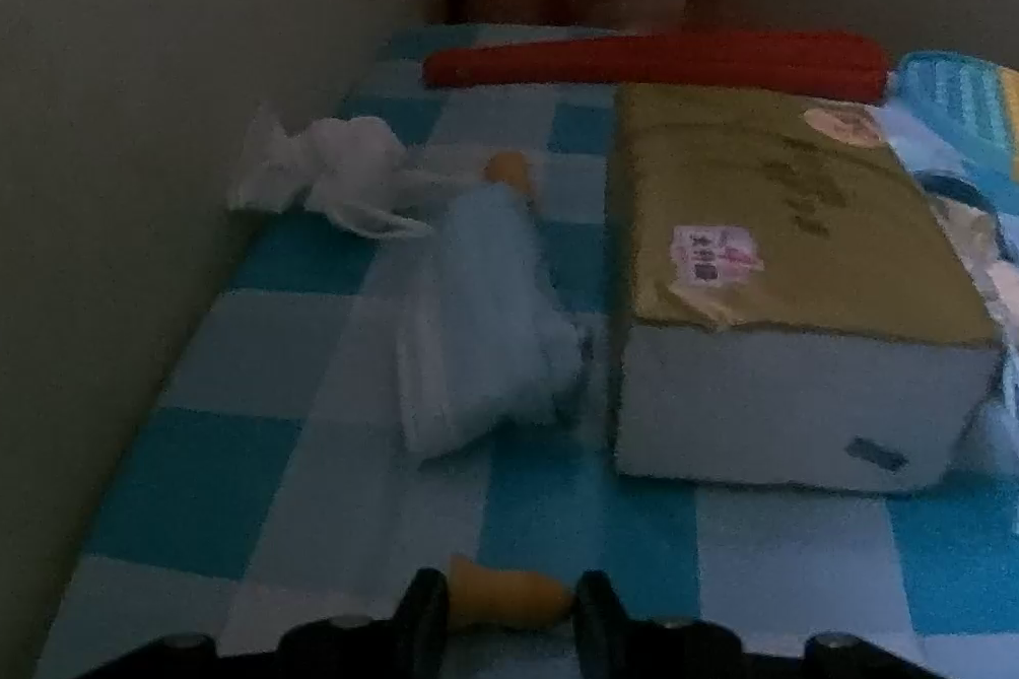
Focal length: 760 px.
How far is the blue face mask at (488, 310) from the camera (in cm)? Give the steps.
Real size ≈ 4.4 cm
Opposite edges: (397, 339), (554, 291)
Size in the image = sqrt((554 - 397)^2 + (339 - 291)^2) = 164 px
Distance = focal length * real size / size in the image = 760 * 4.4 / 164 = 20.4 cm
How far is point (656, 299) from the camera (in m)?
0.16
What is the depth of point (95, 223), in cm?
18.2
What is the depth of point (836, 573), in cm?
17.5
